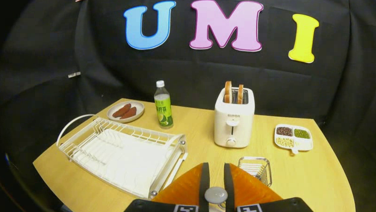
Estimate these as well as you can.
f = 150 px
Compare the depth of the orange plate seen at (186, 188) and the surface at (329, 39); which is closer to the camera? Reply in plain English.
The orange plate seen at (186, 188) is closest.
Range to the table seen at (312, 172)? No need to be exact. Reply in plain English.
Roughly 31 cm from the viewpoint.
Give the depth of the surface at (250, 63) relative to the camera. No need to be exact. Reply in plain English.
65 cm from the camera.
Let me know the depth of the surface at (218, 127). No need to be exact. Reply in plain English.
Looks like 47 cm.
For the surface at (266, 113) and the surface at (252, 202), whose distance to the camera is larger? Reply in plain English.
Probably the surface at (266, 113).
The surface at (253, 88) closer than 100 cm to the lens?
Yes
